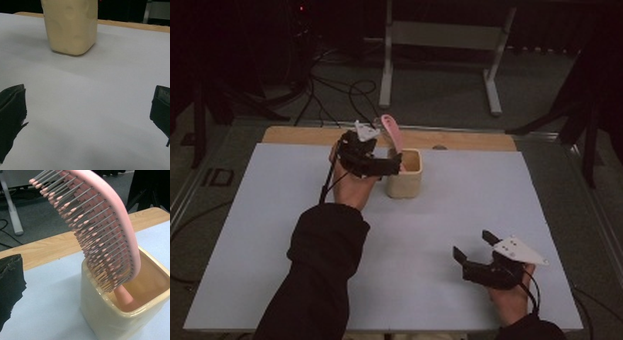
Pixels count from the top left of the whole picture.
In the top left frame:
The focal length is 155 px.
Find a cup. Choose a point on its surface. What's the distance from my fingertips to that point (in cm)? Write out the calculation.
Where the fingertips would meet: at (84, 93), depth ≈ 11.2 cm
Cup: at (71, 27), depth ≈ 25.6 cm
Forward = object depth - fingertip depth = 25.6 - 11.2 = 14.4 cm
Right of the fingertips ≈ -1.1 cm
Down from the fingertips ≈ -10.2 cm
Straight-line distance = √(forward² + right² + down²) = √(14.4² + (-1.1)² + (-10.2)²) = 17.7 cm
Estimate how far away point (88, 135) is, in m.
0.168
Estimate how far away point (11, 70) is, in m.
0.280
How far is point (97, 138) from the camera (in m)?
0.164
